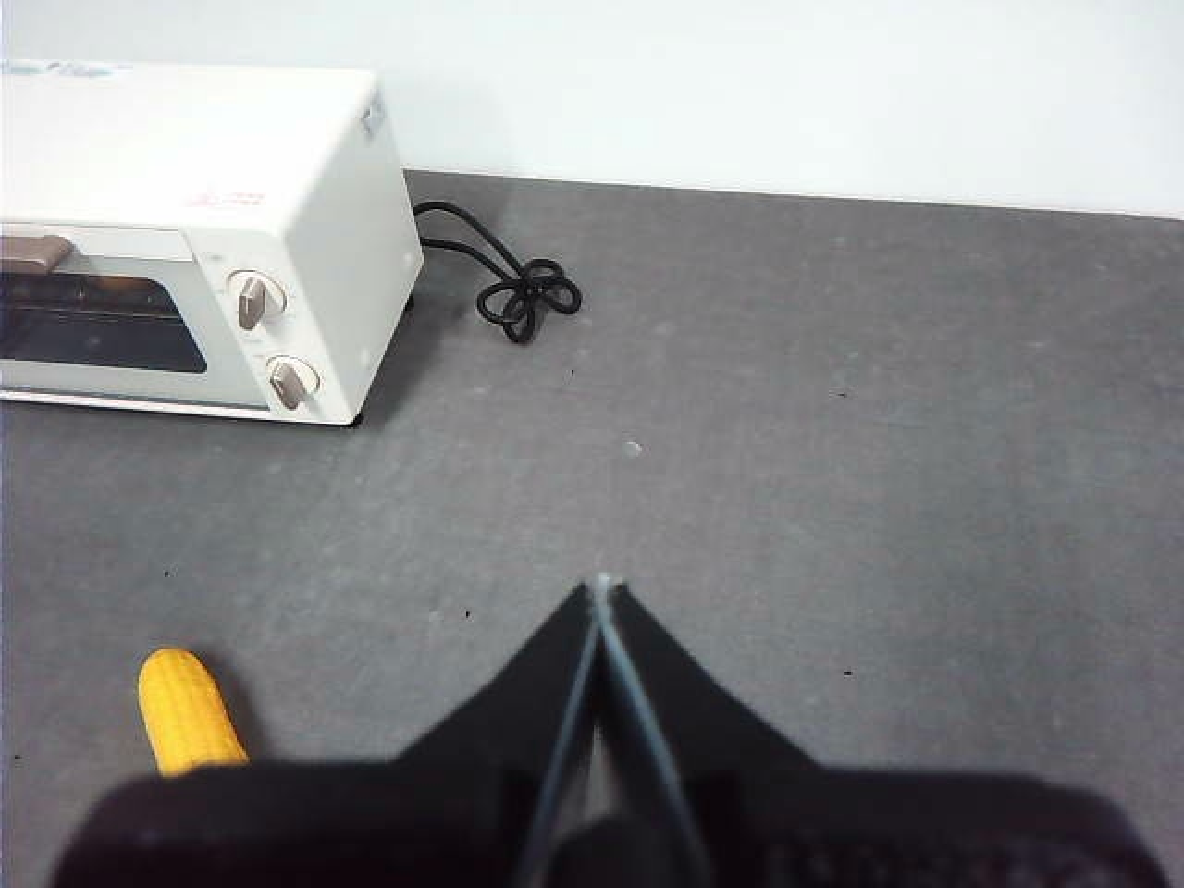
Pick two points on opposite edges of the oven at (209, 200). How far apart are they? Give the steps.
Physical size ≈ 25.8 cm
Opposite edges: (204, 413), (213, 68)
Apparent size = √((213 - 204)² + (413 - 68)²) = 345 px
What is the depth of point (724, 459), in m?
0.640
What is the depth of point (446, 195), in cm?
88.0
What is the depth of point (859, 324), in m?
0.738
